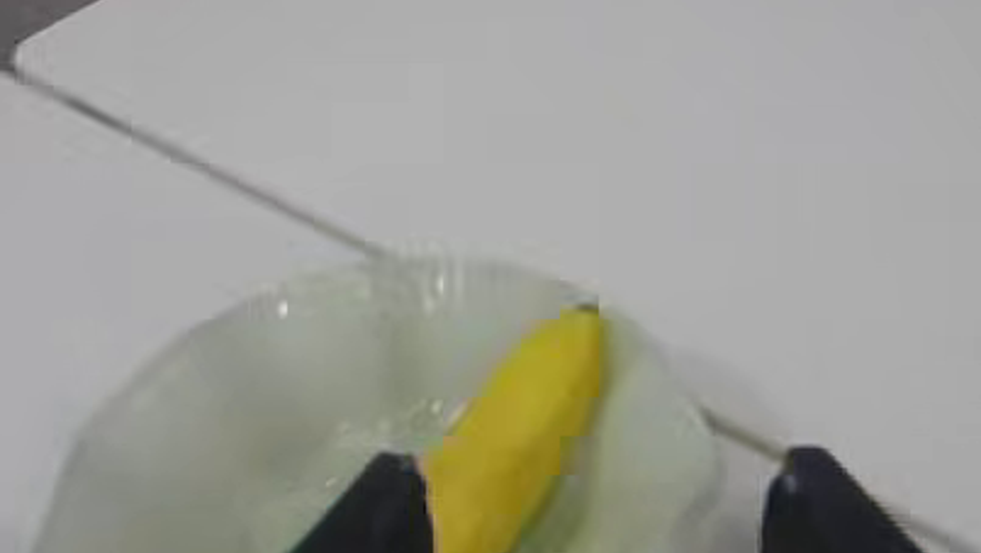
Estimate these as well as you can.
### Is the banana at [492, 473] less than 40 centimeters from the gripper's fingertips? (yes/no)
yes

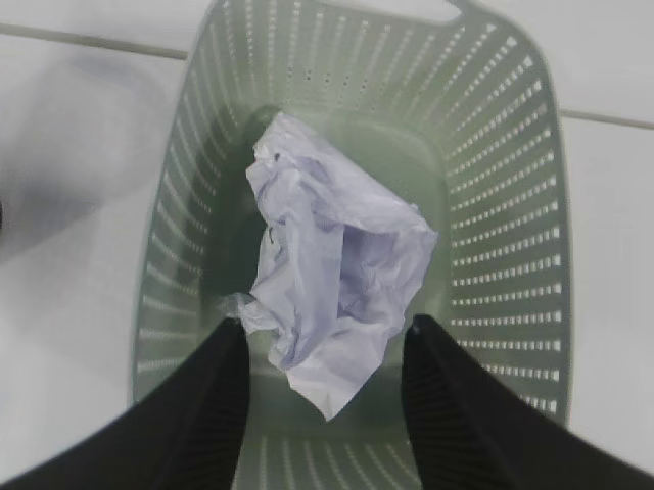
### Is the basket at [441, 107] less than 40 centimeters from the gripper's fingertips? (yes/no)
yes

